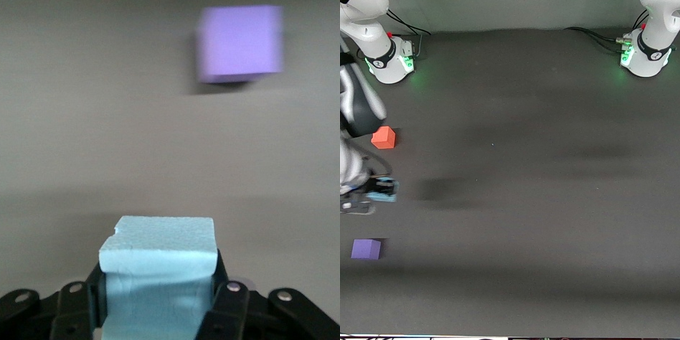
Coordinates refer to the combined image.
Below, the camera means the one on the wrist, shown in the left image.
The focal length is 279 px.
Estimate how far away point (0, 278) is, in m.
0.346
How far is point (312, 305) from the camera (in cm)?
10.3
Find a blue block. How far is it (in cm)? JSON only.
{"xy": [159, 257], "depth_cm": 13.2}
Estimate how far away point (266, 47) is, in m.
0.262
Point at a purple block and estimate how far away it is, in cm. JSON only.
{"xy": [239, 44], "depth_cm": 26.1}
